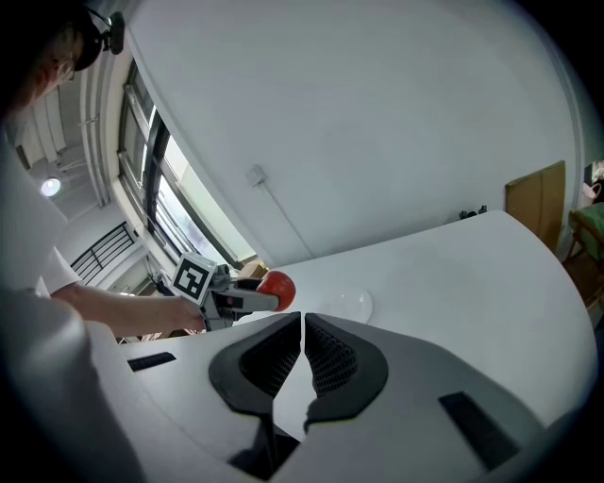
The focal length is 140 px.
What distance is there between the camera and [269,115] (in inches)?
18.29

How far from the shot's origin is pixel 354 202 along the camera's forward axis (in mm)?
562

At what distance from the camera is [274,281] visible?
237mm

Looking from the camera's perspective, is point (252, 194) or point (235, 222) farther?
point (235, 222)

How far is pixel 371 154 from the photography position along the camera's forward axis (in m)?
0.444

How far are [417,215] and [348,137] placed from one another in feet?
1.359

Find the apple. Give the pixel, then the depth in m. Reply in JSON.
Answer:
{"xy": [277, 286], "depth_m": 0.233}

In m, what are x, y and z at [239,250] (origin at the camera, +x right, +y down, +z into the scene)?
(-0.718, 0.101, 1.517)

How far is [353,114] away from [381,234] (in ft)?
1.622

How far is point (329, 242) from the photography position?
706mm

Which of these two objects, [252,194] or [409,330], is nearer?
[409,330]

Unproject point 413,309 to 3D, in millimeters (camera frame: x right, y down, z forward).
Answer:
(237, 147, 244)

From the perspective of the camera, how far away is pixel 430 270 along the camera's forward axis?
284 mm

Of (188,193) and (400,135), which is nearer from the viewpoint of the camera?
(400,135)

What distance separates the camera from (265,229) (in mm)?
794

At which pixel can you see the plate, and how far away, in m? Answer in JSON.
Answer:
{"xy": [345, 304], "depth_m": 0.371}

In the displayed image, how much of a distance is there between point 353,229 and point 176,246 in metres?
3.070

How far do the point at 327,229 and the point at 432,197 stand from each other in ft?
1.565

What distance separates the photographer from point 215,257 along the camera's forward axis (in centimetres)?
173.5
